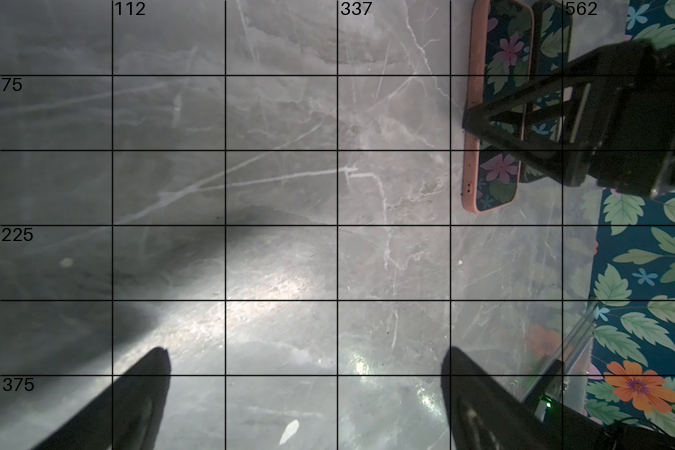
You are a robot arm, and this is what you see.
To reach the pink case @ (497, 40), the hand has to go right.
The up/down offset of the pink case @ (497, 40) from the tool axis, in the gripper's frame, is 9.8cm up.
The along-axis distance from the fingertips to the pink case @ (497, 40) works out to 16.7cm.
